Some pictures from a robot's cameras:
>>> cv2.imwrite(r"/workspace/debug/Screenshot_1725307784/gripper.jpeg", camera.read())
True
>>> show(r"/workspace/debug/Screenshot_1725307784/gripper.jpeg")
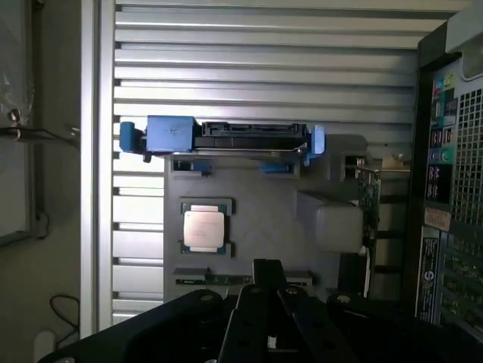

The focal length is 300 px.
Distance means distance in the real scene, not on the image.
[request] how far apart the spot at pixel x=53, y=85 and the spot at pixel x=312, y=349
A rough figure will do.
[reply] roughly 56 inches
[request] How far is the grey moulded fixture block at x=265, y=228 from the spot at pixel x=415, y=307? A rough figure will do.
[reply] I'd say 7 inches.
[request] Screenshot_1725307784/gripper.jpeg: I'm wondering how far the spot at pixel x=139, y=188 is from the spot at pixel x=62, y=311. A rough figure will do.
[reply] The distance is about 48 inches.
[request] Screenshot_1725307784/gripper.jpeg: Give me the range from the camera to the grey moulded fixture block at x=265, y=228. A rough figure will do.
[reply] The depth is 13 inches.
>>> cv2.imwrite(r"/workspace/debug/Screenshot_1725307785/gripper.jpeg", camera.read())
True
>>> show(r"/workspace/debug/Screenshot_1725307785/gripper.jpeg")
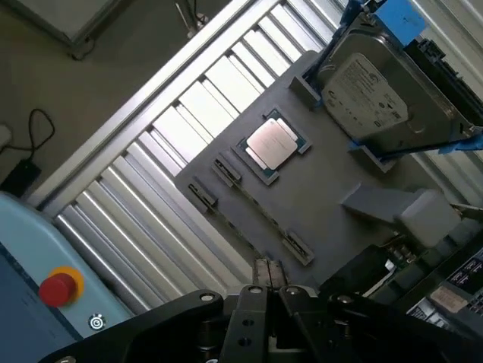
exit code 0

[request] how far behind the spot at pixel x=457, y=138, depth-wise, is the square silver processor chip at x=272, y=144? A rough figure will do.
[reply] It's 5 inches deeper.
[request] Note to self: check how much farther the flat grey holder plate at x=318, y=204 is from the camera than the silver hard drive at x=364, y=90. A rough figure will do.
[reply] I'd say 4 inches.
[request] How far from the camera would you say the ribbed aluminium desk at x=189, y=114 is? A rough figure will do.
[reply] I'd estimate 13 inches.
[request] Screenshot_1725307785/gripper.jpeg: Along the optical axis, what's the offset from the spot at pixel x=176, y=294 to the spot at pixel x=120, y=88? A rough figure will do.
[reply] 34 inches behind.
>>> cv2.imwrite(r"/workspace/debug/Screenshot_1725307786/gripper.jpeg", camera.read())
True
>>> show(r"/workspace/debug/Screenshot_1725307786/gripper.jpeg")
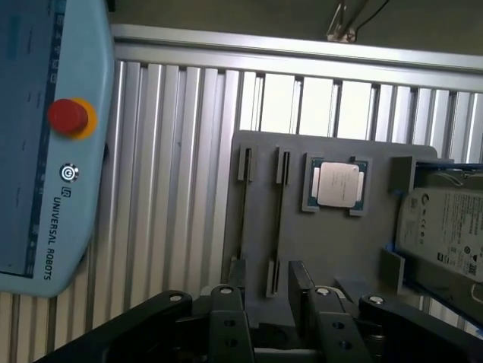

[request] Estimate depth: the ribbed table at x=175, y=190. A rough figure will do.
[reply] 12 inches.
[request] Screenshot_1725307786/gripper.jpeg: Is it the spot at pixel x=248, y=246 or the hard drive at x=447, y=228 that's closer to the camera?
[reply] That's the hard drive at x=447, y=228.
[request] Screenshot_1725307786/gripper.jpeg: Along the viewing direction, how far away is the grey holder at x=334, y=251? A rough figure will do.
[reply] I'd estimate 12 inches.
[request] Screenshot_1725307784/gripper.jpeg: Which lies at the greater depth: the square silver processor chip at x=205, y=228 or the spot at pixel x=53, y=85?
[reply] The spot at pixel x=53, y=85, it's more distant.
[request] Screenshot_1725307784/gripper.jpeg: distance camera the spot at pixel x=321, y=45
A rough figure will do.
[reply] 13 inches from the camera.
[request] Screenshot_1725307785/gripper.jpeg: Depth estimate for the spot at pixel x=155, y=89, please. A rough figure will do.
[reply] About 13 inches from the camera.
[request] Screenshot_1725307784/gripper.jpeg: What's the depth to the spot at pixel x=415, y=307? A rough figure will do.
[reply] I'd estimate 12 inches.
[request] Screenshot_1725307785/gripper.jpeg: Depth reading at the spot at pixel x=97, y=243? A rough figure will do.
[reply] Looks like 13 inches.
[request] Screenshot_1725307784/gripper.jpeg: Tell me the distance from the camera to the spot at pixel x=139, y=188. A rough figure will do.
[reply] Somewhere near 13 inches.
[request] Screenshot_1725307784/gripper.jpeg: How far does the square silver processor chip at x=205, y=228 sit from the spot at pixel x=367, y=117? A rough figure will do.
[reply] Roughly 8 inches in a straight line.
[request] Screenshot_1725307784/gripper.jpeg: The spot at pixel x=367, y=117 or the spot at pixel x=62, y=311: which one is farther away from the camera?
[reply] The spot at pixel x=62, y=311, I'd say.
